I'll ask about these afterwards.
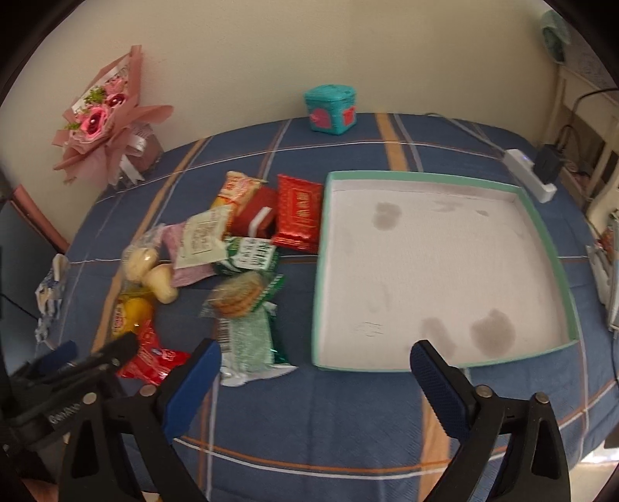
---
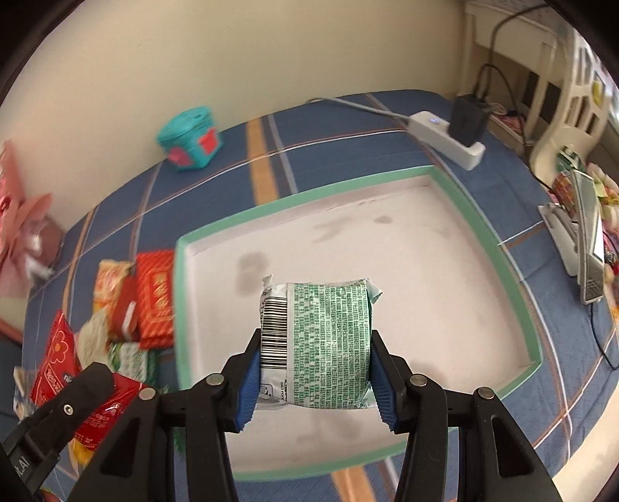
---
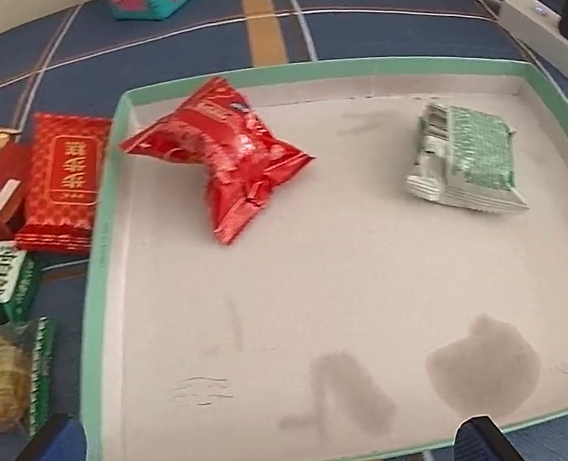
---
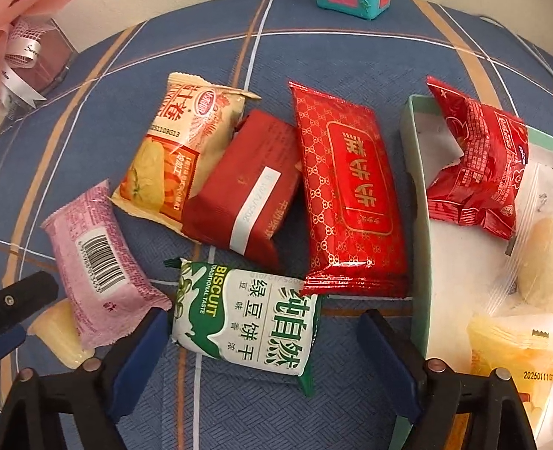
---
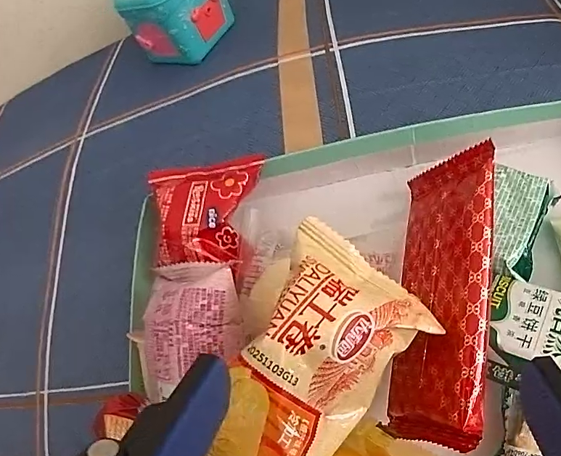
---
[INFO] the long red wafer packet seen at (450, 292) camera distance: 15.9cm
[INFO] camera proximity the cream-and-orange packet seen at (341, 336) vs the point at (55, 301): the cream-and-orange packet seen at (341, 336)
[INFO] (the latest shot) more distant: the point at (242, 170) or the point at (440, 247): the point at (242, 170)
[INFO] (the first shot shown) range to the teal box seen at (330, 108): 34.2cm
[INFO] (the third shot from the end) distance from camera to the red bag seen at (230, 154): 21.5cm
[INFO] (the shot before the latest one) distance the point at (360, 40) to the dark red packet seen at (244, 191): 18.9cm
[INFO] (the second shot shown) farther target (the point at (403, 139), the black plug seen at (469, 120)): the point at (403, 139)
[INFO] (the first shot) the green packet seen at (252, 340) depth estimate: 19.5cm
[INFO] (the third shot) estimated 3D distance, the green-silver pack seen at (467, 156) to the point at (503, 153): 2.5cm
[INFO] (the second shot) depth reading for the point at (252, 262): 22.9cm
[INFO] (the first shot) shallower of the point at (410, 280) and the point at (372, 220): the point at (410, 280)
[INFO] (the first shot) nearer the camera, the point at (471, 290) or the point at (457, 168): the point at (471, 290)
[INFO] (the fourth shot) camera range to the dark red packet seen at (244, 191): 11.9cm
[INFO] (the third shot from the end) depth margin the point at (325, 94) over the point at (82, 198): 5.4cm
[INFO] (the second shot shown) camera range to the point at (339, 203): 24.4cm
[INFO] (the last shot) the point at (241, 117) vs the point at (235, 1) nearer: the point at (241, 117)
